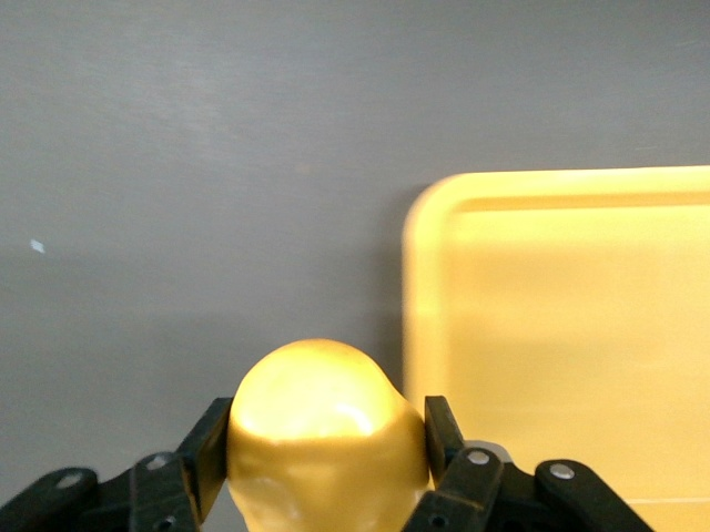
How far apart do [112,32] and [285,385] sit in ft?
0.784

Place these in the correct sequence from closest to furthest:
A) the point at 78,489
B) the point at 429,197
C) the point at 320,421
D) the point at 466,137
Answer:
the point at 78,489, the point at 320,421, the point at 429,197, the point at 466,137

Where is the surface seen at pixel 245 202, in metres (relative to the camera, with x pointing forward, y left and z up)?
(0.268, 0.070, 0.043)

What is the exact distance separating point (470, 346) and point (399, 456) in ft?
0.525

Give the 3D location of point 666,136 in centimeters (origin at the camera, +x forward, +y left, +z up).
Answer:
(26.0, -18.8, 8.2)

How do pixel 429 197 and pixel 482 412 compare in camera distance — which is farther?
pixel 482 412

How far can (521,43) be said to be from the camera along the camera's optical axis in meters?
0.249

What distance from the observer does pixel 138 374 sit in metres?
0.293

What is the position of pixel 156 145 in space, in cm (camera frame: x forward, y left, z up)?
(26.1, 12.3, 7.6)

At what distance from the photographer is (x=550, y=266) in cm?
27.2

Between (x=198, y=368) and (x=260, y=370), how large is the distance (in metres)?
0.169

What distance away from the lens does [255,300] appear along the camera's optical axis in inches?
11.11

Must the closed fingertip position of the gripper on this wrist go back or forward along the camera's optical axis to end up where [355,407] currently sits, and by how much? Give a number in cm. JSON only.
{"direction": "back", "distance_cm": 3.0}

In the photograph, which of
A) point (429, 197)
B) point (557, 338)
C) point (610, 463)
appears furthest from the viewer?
point (610, 463)

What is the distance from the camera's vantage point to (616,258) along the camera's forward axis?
0.889 feet

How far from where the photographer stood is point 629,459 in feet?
0.988

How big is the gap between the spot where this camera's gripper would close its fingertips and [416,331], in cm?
10.4

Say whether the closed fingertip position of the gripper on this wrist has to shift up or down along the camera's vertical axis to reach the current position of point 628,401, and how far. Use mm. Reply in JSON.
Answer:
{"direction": "down", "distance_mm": 27}

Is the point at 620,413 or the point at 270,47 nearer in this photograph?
the point at 270,47

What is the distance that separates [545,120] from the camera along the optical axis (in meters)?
0.258

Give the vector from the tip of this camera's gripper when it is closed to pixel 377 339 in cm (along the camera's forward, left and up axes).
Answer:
(12.3, -2.3, 1.6)

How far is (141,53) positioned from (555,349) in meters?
0.316

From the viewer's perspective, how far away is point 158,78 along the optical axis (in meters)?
0.253

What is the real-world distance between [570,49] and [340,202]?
163mm

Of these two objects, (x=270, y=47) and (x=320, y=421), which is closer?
(x=320, y=421)

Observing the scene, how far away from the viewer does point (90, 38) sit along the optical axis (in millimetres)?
248

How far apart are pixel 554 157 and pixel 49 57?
0.307 metres
